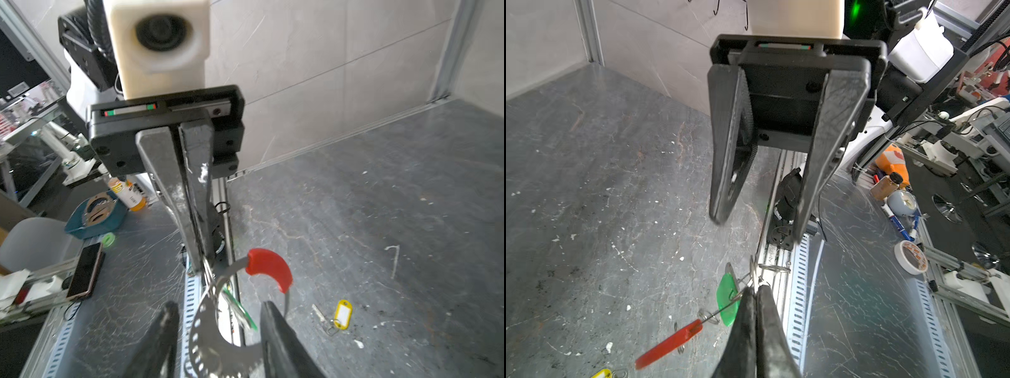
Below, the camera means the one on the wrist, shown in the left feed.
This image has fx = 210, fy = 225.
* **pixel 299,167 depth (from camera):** 27.0 in.
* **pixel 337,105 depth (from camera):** 28.9 in.
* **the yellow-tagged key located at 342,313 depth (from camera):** 16.2 in.
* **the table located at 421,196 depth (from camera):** 20.8 in.
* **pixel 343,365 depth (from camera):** 14.4 in.
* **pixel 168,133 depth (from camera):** 4.4 in.
